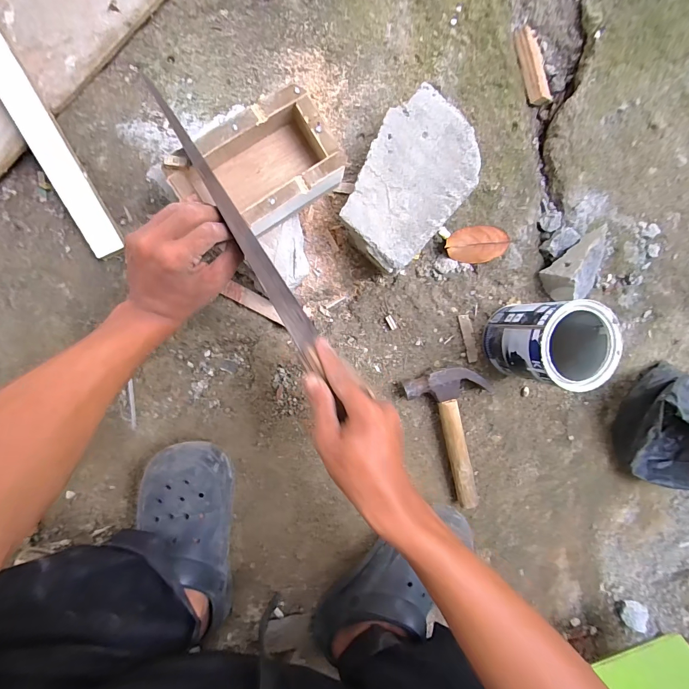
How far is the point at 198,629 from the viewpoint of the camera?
38.3 centimetres

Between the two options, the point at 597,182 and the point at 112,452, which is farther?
the point at 597,182

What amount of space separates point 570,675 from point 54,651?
38.1 cm

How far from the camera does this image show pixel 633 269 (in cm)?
56.7

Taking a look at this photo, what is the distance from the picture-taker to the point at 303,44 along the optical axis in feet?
1.542

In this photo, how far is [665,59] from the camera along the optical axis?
1.790ft

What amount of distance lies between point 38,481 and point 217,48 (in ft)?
1.758

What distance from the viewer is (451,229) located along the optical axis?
0.515 metres

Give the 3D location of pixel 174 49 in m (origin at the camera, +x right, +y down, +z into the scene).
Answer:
(-0.223, -0.386, 0.454)

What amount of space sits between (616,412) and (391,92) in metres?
0.612

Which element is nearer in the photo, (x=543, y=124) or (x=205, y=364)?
(x=205, y=364)

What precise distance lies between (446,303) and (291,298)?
0.269m

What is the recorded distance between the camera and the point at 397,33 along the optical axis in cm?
48.2

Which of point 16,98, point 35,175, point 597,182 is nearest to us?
point 16,98

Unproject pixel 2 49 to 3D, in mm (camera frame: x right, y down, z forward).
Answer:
(-401, -346, 407)

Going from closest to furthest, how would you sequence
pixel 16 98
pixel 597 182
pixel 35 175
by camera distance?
pixel 16 98 → pixel 35 175 → pixel 597 182

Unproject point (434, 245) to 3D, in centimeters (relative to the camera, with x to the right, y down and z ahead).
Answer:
(13.6, -15.1, 52.5)

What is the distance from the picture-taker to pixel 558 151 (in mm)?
538

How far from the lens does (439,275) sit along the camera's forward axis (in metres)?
0.530

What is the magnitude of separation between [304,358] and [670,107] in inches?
28.38

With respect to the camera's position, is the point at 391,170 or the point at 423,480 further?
the point at 423,480

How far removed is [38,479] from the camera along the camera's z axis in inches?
8.30

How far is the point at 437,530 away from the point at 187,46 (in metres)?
0.637
